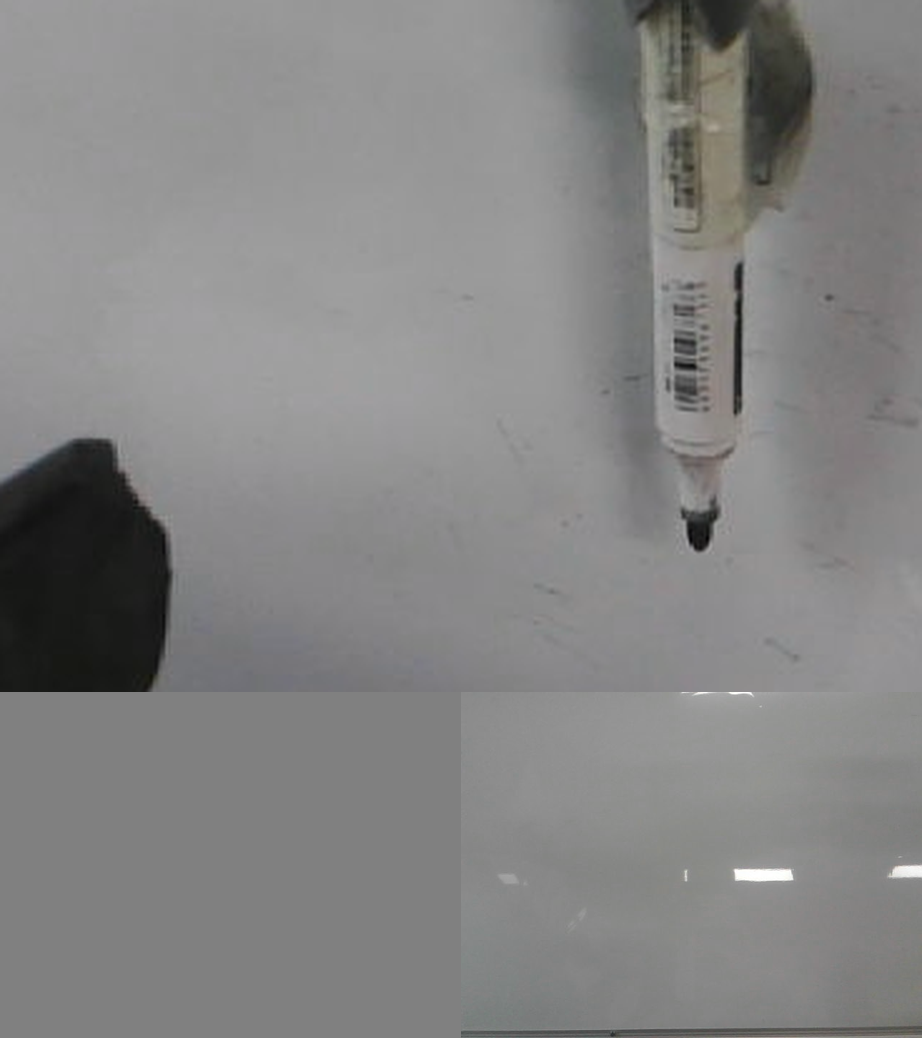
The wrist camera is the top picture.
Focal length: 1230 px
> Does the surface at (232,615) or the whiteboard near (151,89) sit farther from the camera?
The surface at (232,615).
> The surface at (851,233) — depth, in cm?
20.7 centimetres.
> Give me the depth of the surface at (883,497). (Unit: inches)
8.9 inches.
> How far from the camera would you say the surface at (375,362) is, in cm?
24.6 centimetres.
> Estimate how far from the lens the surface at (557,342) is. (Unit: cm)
23.2 centimetres.
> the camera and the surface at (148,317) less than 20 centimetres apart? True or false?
False.
